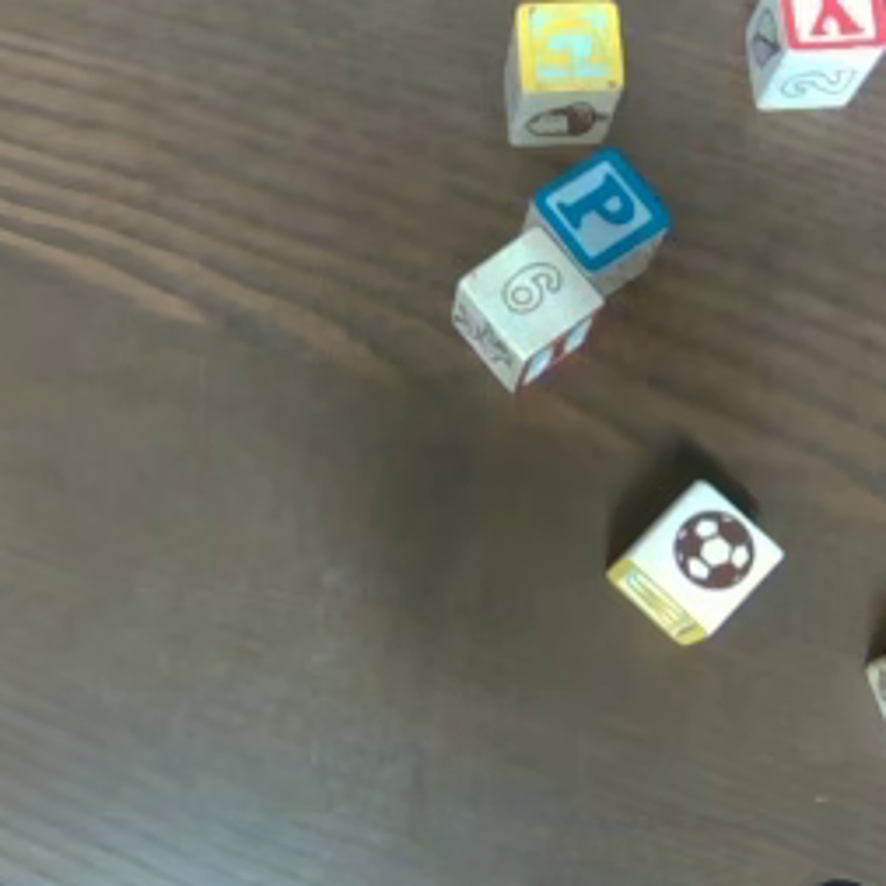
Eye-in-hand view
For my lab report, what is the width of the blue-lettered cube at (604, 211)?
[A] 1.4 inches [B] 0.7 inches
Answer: [A] 1.4 inches
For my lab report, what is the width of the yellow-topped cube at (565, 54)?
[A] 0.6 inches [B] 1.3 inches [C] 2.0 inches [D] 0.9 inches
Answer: [B] 1.3 inches
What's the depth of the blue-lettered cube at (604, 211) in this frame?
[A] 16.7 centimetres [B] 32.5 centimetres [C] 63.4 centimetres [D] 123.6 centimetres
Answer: [B] 32.5 centimetres
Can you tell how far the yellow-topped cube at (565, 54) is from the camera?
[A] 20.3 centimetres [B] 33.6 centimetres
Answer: [B] 33.6 centimetres
